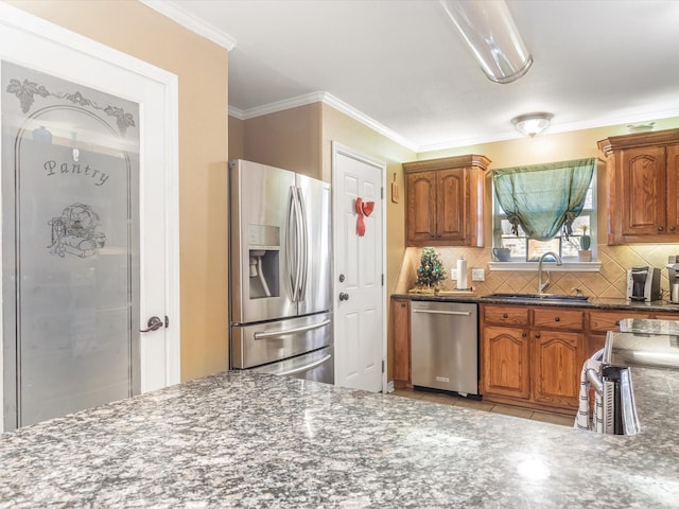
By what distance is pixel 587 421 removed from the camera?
1.14 m

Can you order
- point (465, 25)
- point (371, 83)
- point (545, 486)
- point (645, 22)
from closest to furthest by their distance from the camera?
point (545, 486) < point (465, 25) < point (645, 22) < point (371, 83)

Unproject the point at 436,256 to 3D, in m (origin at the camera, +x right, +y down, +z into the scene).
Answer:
(1.06, 0.02, 4.72)

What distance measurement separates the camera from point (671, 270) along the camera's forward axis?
11.8 ft

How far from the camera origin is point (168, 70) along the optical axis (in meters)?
2.14

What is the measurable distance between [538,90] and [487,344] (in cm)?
211

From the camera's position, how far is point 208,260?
233cm

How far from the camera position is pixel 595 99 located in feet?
11.2

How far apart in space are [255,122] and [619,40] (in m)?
2.58

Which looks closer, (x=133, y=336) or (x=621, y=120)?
(x=133, y=336)

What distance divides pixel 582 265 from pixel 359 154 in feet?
7.64

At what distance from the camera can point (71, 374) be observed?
5.78 ft

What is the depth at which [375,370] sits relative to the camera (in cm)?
398

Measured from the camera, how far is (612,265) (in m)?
3.93

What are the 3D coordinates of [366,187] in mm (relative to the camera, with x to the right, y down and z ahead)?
(245, -609, 3906)

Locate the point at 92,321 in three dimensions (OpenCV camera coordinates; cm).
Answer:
(-105, 29, 184)

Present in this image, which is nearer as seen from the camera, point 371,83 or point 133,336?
point 133,336

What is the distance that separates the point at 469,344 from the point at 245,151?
260cm

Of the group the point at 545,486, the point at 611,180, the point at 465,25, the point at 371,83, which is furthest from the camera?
the point at 611,180

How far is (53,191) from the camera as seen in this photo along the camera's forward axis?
67.1 inches

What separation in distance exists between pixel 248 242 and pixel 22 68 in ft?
4.11

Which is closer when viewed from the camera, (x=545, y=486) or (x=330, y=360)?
(x=545, y=486)

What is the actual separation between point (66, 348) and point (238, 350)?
0.87 meters
